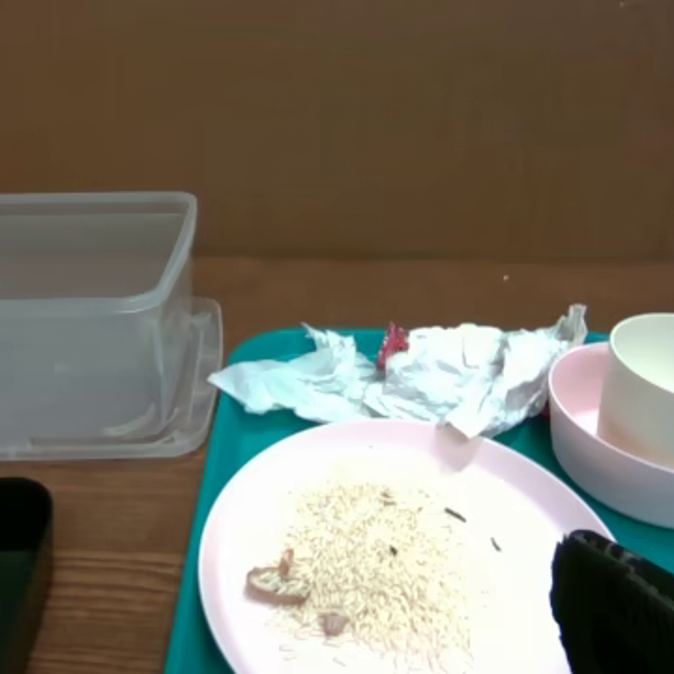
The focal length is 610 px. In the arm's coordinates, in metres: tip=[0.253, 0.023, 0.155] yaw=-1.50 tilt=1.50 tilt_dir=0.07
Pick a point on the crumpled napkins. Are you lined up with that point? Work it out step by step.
Crumpled napkins: at (424, 377)
Going straight down, the gripper lands: below the picture
Gap right in the picture ≈ 0.094 m
Gap up in the picture ≈ 0.238 m
Picture right, in the arm's axes = (cos(yaw), sin(yaw)) = (cos(-1.50), sin(-1.50)) = (0.071, -0.997)
Picture up, in the arm's axes = (-sin(yaw), cos(yaw)) = (0.997, 0.071)
Move = gap right × picture right + gap up × picture up = 0.094 × (0.071, -0.997) + 0.238 × (0.997, 0.071) = (0.244, -0.077) m
Goal = tip + move = (0.253, 0.023) + (0.244, -0.077) = (0.497, -0.054) m
Distance to move = √(0.244² + (-0.077)²) = 0.256 m
Lined up (within 0.02 m)? 0.256 ≥ 0.02, so no
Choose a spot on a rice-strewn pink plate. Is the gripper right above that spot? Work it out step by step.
Rice-strewn pink plate: at (386, 545)
Going straight down, the gripper lands: below the picture
Gap right in the picture ≈ 0.058 m
Gap up in the picture ≈ 0.137 m
Picture right, in the arm's axes = (cos(yaw), sin(yaw)) = (cos(-1.50), sin(-1.50)) = (0.071, -0.997)
Picture up, in the arm's axes = (-sin(yaw), cos(yaw)) = (0.997, 0.071)
Move = gap right × picture right + gap up × picture up = 0.058 × (0.071, -0.997) + 0.137 × (0.997, 0.071) = (0.141, -0.048) m
Goal = tip + move = (0.253, 0.023) + (0.141, -0.048) = (0.394, -0.025) m
Distance to move = √(0.141² + (-0.048)²) = 0.149 m
Lined up (within 0.02 m)? 0.149 ≥ 0.02, so no
